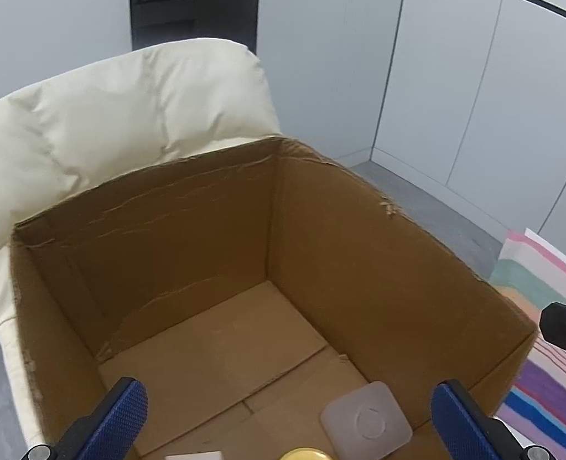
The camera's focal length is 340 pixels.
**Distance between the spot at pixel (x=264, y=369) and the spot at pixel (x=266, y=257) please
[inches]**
about 5.9in

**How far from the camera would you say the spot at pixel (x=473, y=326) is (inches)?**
about 8.8in

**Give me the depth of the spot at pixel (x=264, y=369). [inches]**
about 14.4in

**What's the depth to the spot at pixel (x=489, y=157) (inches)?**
about 47.1in

